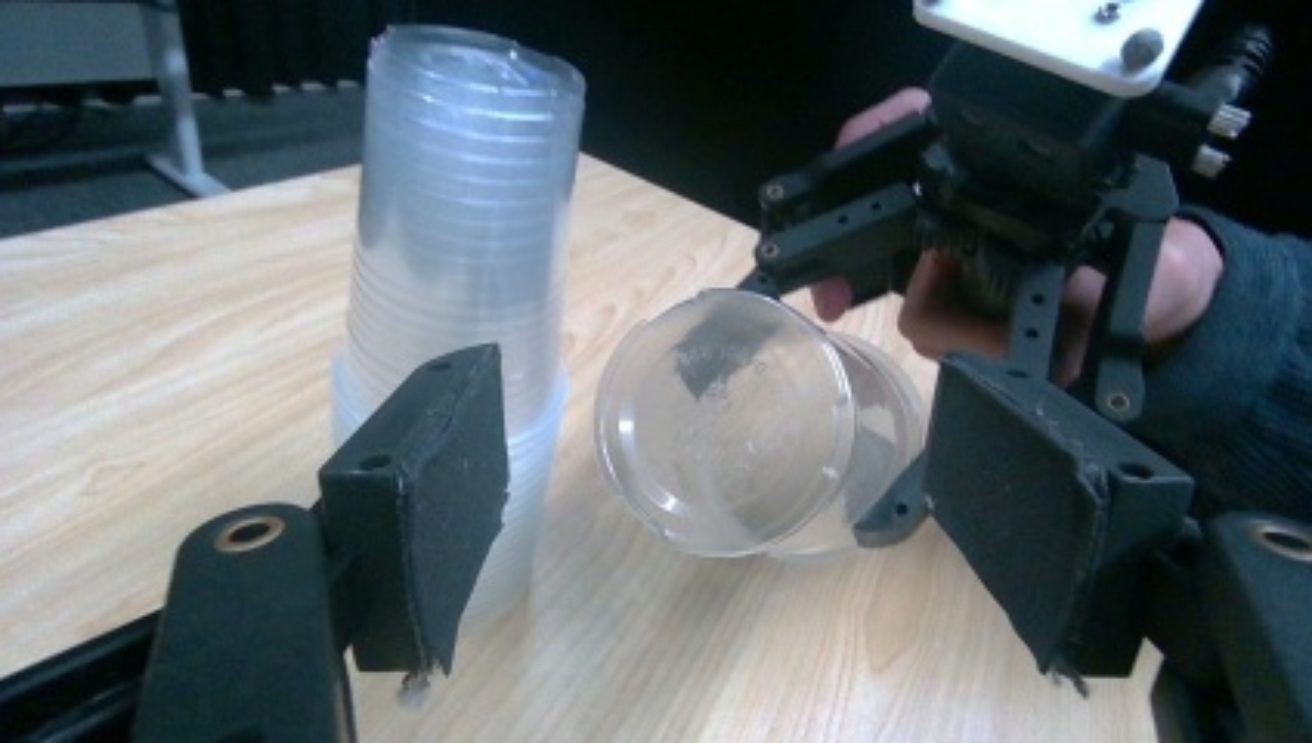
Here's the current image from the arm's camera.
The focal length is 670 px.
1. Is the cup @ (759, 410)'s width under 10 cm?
Yep.
